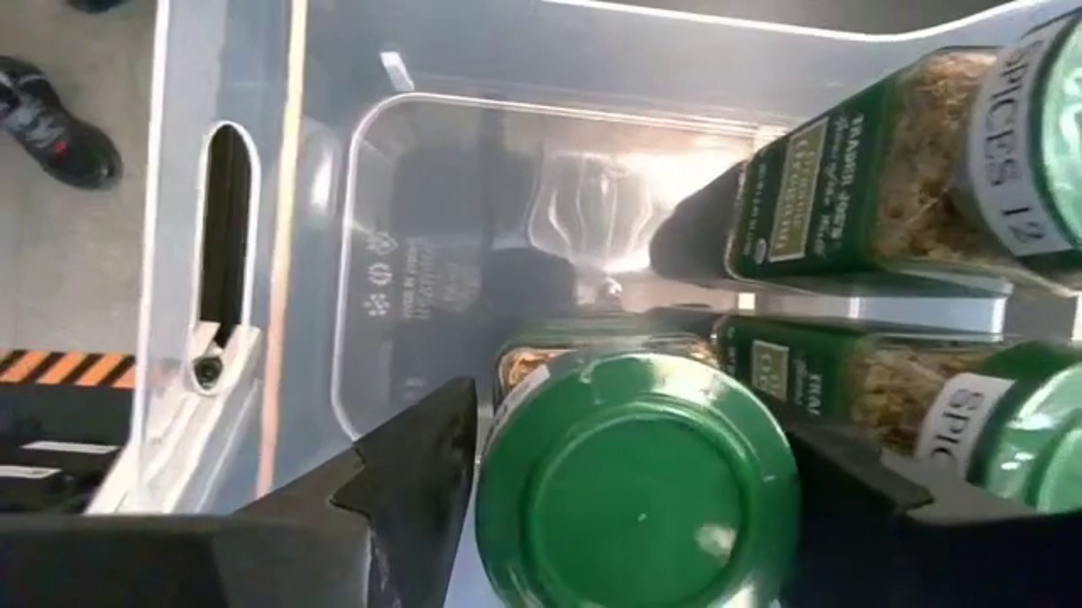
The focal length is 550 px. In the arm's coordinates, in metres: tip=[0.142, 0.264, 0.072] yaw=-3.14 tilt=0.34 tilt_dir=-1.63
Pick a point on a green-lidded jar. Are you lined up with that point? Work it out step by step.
Green-lidded jar: at (634, 482)
Going straight down, the gripper lands at: (599, 401)
Error right in the picture ~ 0.000 m
Error up in the picture ~ -0.004 m
Picture right, in the arm's axes = (cos(yaw), sin(yaw)) = (cos(-3.14), sin(-3.14)) = (-1.000, -0.002)
Picture up, in the arm's axes = (-sin(yaw), cos(yaw)) = (0.002, -1.000)
Move = error right * picture right + error up * picture up = 0.000 * (-1.000, -0.002) + (-0.004) * (0.002, -1.000) = (0.000, 0.004) m
New position = tip + move = (0.142, 0.264) + (0.000, 0.004) = (0.142, 0.268) m
Distance to move = sqrt(0.000**2 + 0.004**2) = 0.004 m
Lined up (within 0.02 m)? 0.004 < 0.02, so yes
